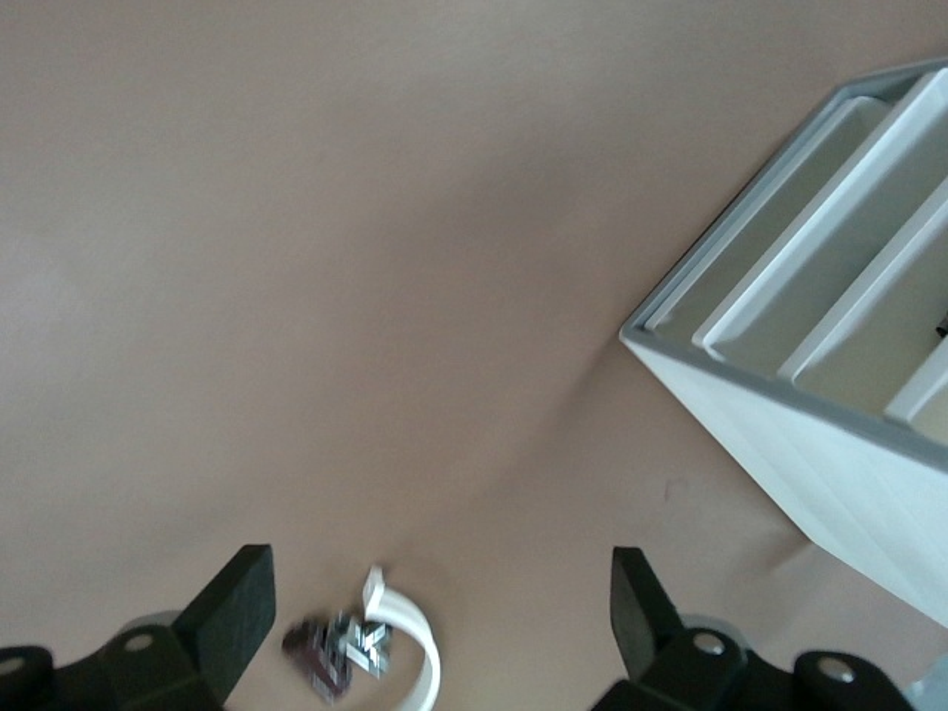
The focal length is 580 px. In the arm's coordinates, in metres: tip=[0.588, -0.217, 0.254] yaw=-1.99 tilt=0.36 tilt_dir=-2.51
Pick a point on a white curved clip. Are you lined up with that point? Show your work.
White curved clip: pixel (387, 606)
Going straight down, the gripper lands at: (349, 362)
Offset right in the image ~ 0.011 m
Offset up in the image ~ -0.195 m
Image right, in the arm's axes = (cos(yaw), sin(yaw)) = (cos(-1.99), sin(-1.99)) = (-0.407, -0.913)
Image up, in the arm's axes = (-sin(yaw), cos(yaw)) = (0.913, -0.407)
Move = offset right * image right + offset up * image up = 0.011 * (-0.407, -0.913) + (-0.195) * (0.913, -0.407) = (-0.183, 0.069) m
Goal = tip + move = (0.588, -0.217) + (-0.183, 0.069) = (0.405, -0.148) m
Length of the move = sqrt((-0.183)**2 + 0.069**2) = 0.196 m
Lined up (within 0.02 m)? 0.196 >= 0.02, so no
